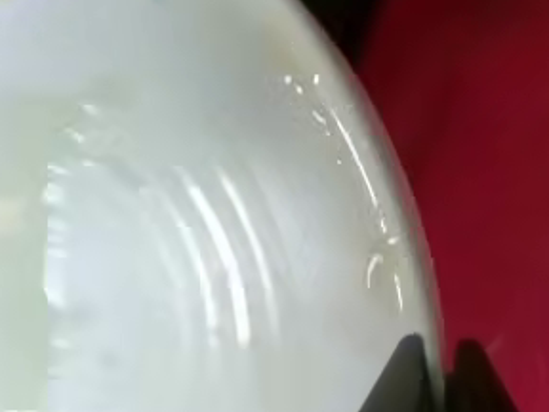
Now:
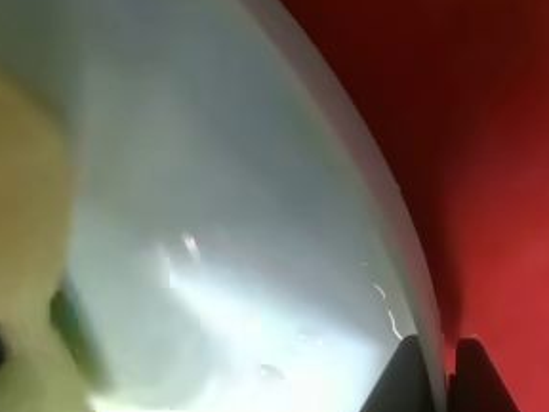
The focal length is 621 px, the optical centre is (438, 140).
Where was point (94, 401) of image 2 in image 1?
out of view
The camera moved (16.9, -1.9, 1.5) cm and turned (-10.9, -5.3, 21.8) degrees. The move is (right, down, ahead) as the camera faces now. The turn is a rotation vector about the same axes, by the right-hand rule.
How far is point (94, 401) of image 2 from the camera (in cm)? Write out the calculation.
Match in image 1: out of view, so can't triangulate
Depth ≈ 13.2 cm
